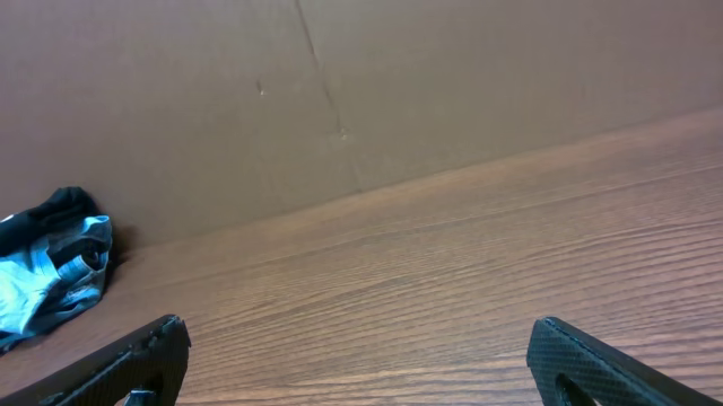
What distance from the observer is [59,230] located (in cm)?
60.1

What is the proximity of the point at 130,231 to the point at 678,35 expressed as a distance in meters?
0.972

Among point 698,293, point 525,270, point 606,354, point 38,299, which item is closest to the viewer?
point 606,354

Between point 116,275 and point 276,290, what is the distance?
39.5 cm

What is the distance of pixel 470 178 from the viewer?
0.572 m

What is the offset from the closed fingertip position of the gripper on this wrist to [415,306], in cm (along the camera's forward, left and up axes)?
(26.8, -5.7, -6.9)

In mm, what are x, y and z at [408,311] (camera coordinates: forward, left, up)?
(359, -49, -109)

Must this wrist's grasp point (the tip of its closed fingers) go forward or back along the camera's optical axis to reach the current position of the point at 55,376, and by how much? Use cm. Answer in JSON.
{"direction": "back", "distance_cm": 3.3}

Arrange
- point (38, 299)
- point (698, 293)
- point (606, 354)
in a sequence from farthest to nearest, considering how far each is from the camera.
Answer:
point (38, 299) → point (698, 293) → point (606, 354)

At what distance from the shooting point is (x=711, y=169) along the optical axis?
40.7cm

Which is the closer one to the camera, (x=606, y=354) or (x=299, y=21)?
(x=606, y=354)

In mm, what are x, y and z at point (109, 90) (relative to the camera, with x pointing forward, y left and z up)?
(598, 410, 183)

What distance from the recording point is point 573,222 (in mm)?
400

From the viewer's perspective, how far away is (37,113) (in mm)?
624

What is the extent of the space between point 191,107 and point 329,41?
9.98 inches

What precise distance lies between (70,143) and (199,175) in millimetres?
234

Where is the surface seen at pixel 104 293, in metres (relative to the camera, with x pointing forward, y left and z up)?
(0.615, 0.430, -0.157)

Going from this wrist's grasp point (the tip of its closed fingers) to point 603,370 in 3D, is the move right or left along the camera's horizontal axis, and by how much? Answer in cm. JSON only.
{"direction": "right", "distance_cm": 4.6}

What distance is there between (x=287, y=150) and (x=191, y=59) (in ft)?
0.665

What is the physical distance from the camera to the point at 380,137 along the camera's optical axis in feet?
1.979

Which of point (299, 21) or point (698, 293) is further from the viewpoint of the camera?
point (299, 21)

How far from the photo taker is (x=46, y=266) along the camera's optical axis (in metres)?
0.555

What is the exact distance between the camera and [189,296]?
521 millimetres

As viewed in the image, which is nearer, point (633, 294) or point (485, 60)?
point (633, 294)

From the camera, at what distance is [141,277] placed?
2.060 feet

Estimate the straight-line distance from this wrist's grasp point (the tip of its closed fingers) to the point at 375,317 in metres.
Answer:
0.285

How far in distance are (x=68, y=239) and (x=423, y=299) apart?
0.598 metres
